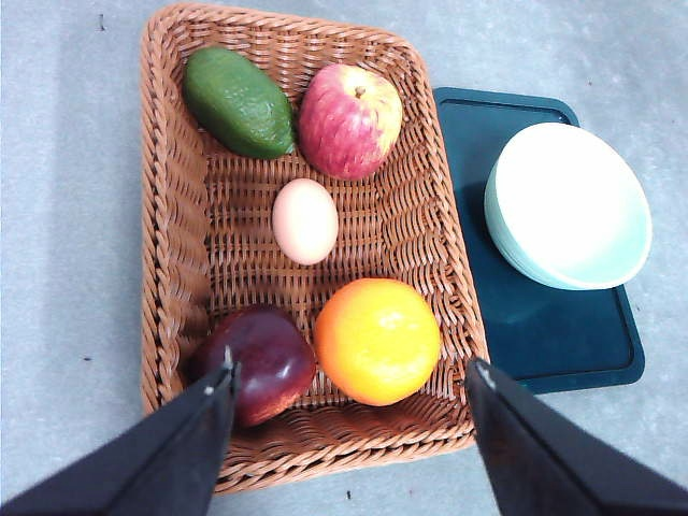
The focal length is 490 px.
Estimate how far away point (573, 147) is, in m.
0.41
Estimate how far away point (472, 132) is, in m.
0.45
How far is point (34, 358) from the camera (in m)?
0.29
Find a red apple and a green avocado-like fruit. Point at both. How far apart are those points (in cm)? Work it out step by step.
Red apple: pixel (349, 117), depth ≈ 31.2 cm
Green avocado-like fruit: pixel (232, 99), depth ≈ 31.2 cm
Offset in the image plane ≈ 7.5 cm
Depth offset = 31.2 - 31.2 = 0.0 cm
Straight-line distance = sqrt(offset in the image plane^2 + depth offset^2) = sqrt(7.5^2 + 0.0^2) = 7.5 cm
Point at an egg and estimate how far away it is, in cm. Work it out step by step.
Pixel: (304, 210)
Edges: (305, 178), (305, 264)
Apparent size = 264 - 178 = 86 px
Actual size ≈ 5.8 cm
Distance = focal length * actual size / apparent size = 490 * 5.8 / 86 = 33.0 cm
